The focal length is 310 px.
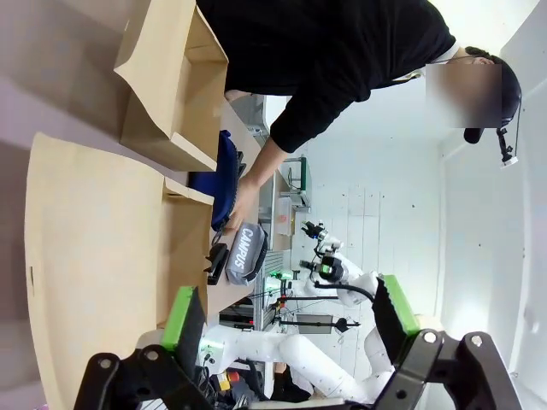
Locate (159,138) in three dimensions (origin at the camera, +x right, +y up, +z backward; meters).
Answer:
(-0.154, 0.096, -0.392)

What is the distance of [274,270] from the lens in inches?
94.62

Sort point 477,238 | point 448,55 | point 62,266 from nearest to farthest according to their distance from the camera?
1. point 62,266
2. point 448,55
3. point 477,238

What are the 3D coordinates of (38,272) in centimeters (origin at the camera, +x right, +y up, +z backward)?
(-18.6, -5.0, -19.3)

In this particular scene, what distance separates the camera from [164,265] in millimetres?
550

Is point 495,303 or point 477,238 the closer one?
point 495,303

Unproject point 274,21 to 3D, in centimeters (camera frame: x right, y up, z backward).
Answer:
(0.3, 42.2, -60.9)

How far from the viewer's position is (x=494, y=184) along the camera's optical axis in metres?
2.317

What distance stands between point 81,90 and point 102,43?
8.1cm

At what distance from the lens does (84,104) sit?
1.074ft

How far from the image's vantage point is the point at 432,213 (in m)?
3.271

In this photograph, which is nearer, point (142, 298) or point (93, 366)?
point (93, 366)

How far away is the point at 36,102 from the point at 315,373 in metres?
0.973

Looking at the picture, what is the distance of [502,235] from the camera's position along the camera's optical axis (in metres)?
2.166

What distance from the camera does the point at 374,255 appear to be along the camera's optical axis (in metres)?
3.302

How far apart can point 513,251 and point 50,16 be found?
2.879 metres

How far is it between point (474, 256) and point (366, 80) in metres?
2.713

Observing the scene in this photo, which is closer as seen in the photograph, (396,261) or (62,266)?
(62,266)

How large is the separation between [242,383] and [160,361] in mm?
1269

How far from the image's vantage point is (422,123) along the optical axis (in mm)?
3118

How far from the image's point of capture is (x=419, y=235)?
3257mm

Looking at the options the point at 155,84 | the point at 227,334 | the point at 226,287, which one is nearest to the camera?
the point at 155,84

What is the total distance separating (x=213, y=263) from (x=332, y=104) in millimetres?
469
